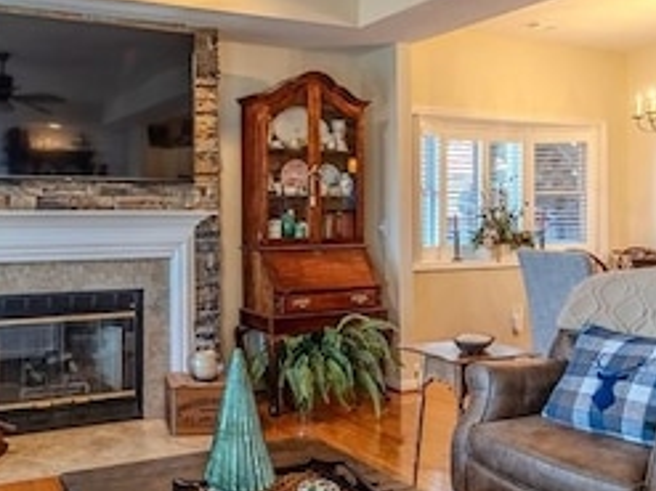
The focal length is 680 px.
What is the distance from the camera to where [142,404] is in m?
3.94

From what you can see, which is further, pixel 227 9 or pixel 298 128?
pixel 298 128

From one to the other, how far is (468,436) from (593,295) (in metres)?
0.79

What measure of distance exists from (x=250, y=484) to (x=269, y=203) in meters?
2.90

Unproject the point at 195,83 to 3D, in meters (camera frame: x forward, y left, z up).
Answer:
(3.98, 0.82, 0.98)

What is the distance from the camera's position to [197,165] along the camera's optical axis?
4.05 m

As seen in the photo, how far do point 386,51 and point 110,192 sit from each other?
225 centimetres

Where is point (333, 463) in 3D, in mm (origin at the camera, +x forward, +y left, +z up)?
(2064, 16, -625)

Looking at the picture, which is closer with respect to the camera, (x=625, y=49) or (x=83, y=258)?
(x=83, y=258)

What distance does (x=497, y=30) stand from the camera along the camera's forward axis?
582 centimetres

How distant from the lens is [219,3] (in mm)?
3652

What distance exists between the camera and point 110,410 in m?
3.82

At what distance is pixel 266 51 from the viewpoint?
4.54 meters

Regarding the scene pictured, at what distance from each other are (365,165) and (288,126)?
0.68 meters

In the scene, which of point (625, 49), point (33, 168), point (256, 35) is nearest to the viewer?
point (33, 168)

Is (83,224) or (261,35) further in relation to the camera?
(261,35)

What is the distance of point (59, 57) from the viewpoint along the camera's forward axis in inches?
134

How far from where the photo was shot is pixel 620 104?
22.6 feet

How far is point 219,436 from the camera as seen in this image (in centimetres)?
167

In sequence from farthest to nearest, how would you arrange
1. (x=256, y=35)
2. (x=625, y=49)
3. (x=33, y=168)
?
(x=625, y=49) > (x=256, y=35) > (x=33, y=168)

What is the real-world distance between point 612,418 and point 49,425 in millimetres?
2670

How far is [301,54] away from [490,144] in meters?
1.98

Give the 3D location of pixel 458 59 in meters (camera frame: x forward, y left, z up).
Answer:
(5.65, -0.90, 1.45)
